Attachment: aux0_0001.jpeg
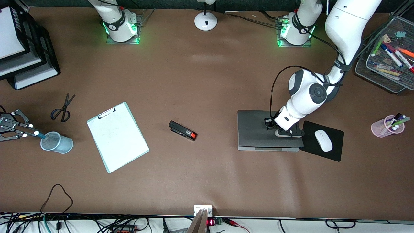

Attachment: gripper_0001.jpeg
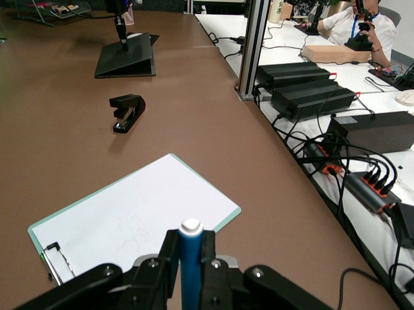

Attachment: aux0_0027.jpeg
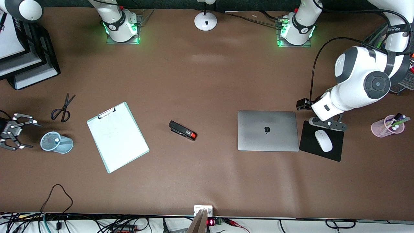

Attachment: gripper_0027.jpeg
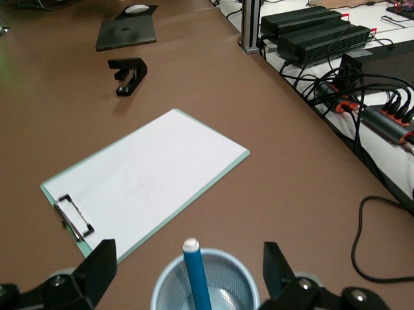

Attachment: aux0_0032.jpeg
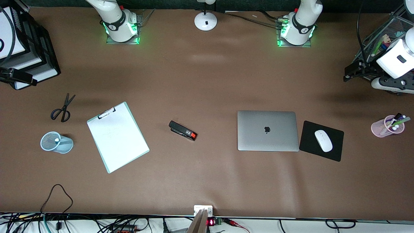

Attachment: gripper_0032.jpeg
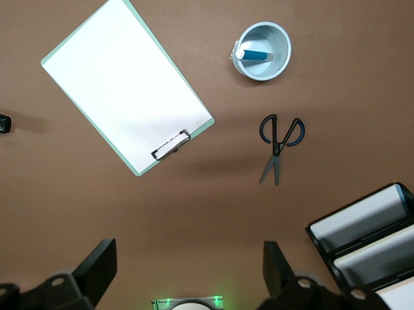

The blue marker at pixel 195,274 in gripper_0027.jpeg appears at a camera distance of 8.7 inches.
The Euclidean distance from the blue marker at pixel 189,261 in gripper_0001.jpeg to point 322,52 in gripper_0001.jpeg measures 48.5 inches.
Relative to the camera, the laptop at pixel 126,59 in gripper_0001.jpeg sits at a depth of 37.7 inches.
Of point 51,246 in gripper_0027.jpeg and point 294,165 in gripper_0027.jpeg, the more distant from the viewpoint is point 294,165 in gripper_0027.jpeg.
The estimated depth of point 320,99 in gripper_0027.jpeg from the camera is 21.8 inches.
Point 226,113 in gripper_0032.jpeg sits 21.1 inches from the camera.
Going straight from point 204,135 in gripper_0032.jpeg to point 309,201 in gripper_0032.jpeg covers 11.8 inches.
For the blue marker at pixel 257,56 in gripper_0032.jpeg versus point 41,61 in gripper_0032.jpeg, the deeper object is point 41,61 in gripper_0032.jpeg.
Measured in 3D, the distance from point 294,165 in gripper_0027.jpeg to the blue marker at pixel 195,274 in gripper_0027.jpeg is 11.1 inches.
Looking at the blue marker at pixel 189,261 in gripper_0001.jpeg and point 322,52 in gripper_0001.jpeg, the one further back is point 322,52 in gripper_0001.jpeg.
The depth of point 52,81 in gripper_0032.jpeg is 20.4 inches.
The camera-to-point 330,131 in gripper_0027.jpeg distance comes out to 19.4 inches.
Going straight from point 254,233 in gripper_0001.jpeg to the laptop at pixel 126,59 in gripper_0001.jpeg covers 32.5 inches.
